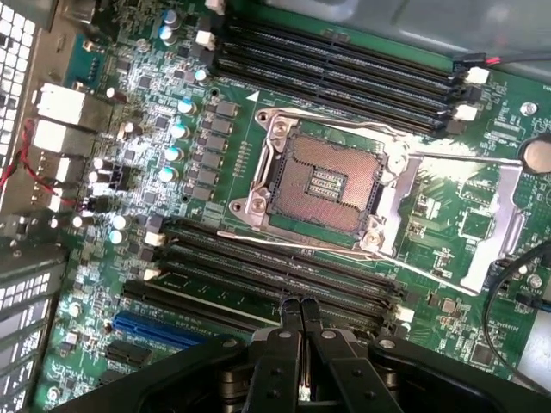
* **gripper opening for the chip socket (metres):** 0.059
